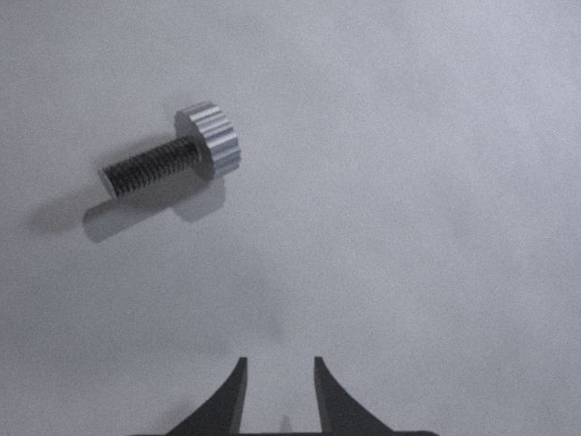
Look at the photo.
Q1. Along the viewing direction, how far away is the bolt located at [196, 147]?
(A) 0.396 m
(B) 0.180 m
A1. B

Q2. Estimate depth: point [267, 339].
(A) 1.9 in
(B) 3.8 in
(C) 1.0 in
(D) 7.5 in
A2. D

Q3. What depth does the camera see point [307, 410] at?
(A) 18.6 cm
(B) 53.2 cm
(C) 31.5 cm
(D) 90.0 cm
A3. A

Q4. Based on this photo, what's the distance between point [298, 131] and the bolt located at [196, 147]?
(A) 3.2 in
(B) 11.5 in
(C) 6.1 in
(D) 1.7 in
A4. A

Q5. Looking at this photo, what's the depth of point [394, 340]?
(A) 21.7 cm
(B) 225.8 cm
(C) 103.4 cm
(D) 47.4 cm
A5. A

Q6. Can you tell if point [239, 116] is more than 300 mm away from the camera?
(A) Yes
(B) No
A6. B

